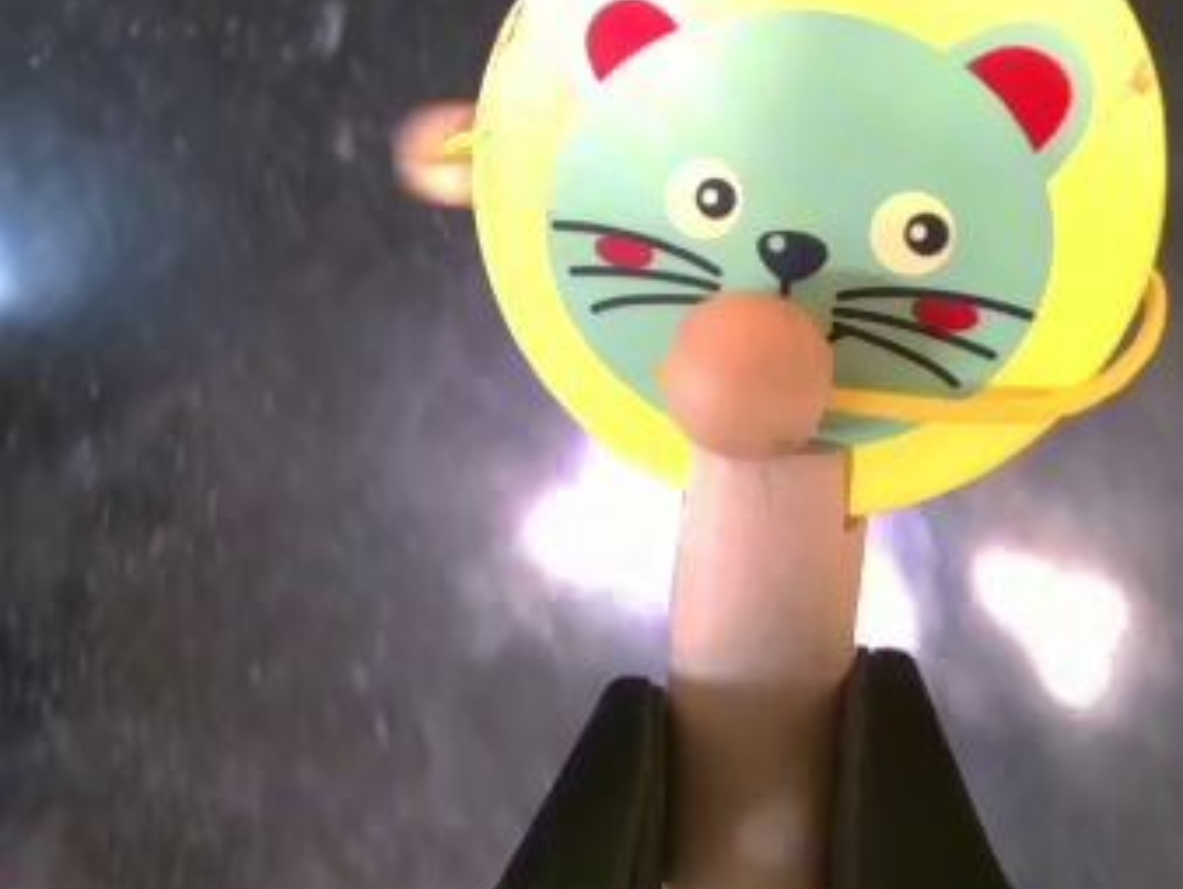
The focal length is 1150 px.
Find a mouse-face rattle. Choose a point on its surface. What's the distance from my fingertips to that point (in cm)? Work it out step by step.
Where the fingertips would meet: pixel (666, 753), depth ≈ 9.7 cm
Mouse-face rattle: pixel (827, 197), depth ≈ 8.0 cm
Ahead = object depth - fingertip depth = 8.0 - 9.7 = -1.7 cm
Right of the fingertips ≈ 1.1 cm
Down from the fingertips ≈ -4.5 cm
Total distance = √(ahead² + right² + down²) = √((-1.7)² + 1.1² + (-4.5)²) = 4.9 cm
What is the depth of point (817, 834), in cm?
7.4
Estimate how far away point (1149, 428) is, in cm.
22.9
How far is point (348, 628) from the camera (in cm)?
25.6
